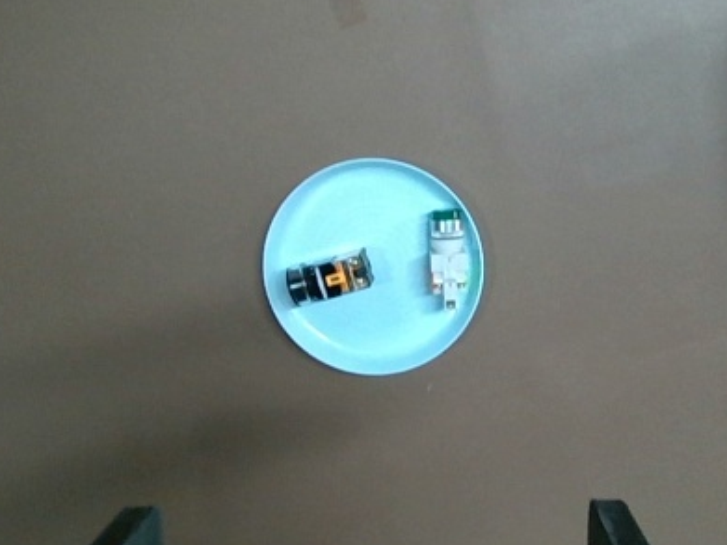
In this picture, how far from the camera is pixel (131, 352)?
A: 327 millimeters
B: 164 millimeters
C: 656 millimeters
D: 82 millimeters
C: 656 millimeters
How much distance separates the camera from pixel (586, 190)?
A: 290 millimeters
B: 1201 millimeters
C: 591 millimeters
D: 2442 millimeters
C: 591 millimeters
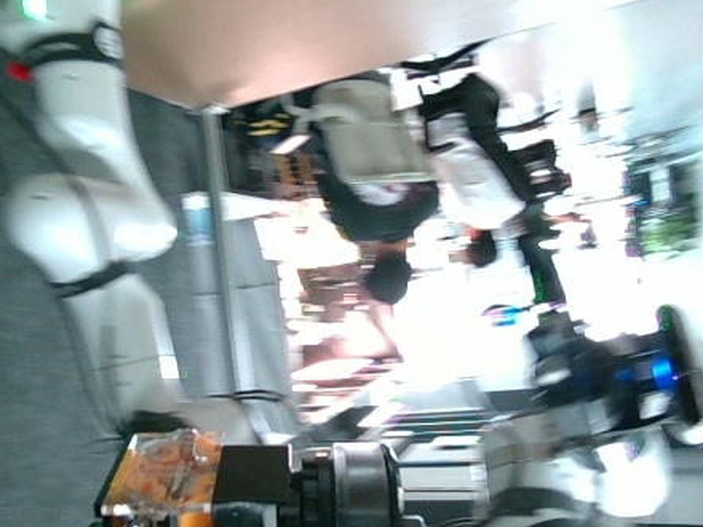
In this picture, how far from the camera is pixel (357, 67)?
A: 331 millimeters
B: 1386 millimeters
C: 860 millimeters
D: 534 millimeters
B: 1386 millimeters
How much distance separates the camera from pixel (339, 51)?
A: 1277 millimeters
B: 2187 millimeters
A: 1277 millimeters
